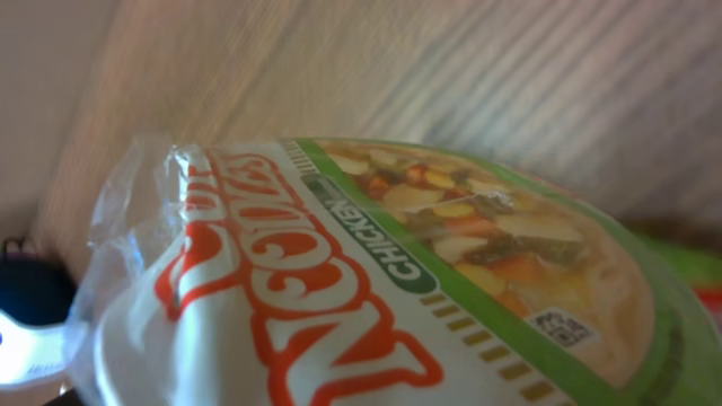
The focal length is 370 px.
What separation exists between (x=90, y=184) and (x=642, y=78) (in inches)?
16.67

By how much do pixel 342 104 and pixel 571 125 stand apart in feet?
0.385

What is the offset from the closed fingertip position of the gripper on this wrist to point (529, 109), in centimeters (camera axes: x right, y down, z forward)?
(7.8, -7.6, 7.1)

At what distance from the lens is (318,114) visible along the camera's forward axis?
22.0 cm

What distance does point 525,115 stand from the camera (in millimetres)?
166

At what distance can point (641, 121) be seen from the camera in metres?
0.146

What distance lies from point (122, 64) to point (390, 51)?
251mm

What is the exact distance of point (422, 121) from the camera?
19.0 centimetres

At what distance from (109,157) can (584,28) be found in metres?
0.367

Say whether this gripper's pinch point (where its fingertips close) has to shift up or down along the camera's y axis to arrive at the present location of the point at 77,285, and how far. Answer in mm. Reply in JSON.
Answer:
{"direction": "down", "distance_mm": 53}

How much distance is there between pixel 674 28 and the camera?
14.0 cm

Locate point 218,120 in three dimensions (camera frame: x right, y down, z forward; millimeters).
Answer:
(-99, -58, 260)

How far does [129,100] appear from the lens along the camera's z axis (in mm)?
309

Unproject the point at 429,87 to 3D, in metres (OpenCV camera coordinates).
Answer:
(0.037, -0.058, 0.187)

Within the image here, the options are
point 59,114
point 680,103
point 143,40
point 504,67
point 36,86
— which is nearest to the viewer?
point 680,103

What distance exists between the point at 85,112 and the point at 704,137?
44.7 centimetres

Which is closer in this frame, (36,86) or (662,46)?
(662,46)

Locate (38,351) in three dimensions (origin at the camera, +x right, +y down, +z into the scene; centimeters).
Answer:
(-29.3, 13.8, 33.3)

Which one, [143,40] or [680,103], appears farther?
[143,40]

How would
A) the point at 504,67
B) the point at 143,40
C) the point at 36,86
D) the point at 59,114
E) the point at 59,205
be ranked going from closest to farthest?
the point at 504,67
the point at 143,40
the point at 36,86
the point at 59,114
the point at 59,205

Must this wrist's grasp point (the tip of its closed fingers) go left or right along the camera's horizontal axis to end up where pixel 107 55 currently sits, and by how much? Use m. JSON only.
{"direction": "left", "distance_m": 0.221}

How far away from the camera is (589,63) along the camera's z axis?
153 mm

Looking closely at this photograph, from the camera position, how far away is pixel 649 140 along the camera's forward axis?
14.5 centimetres

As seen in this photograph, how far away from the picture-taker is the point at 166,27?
0.921ft

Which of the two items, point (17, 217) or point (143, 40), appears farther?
point (17, 217)

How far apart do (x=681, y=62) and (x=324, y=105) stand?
0.164 metres

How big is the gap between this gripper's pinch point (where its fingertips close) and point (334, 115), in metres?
0.148
